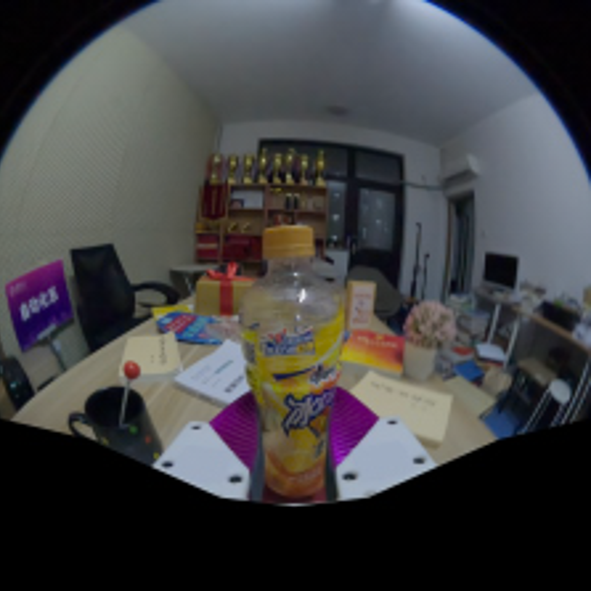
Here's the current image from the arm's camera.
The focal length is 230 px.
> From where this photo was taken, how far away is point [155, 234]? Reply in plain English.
Maybe 205 cm.
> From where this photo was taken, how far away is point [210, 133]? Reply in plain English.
Maybe 270 cm.
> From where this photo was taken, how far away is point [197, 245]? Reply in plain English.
Maybe 308 cm.
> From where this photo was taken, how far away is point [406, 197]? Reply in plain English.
Maybe 317 cm.
